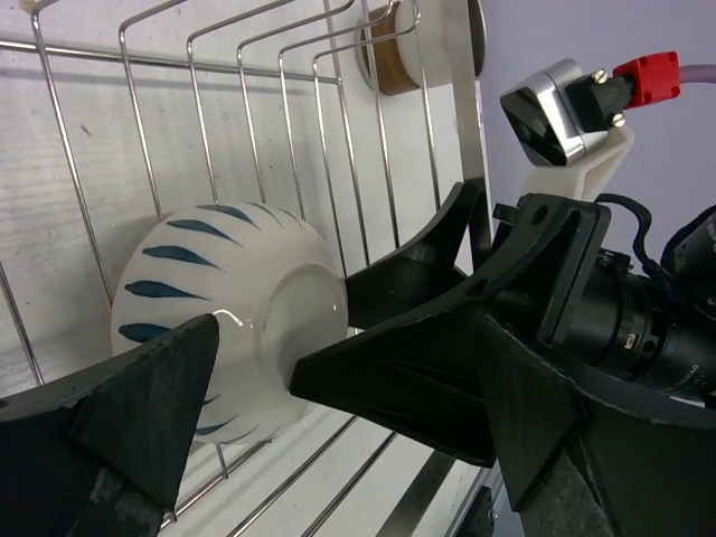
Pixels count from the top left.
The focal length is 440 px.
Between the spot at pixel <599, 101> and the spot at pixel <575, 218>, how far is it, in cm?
I'd say 7 centimeters.

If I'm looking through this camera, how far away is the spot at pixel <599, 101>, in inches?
7 inches from the camera.

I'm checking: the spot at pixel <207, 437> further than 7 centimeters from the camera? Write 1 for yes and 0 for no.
1

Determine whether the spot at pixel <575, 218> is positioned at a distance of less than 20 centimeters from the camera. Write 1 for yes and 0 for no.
1

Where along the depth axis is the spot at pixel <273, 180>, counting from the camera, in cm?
Estimated at 27 centimeters.

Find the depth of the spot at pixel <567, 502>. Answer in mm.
Maybe 87 millimeters.

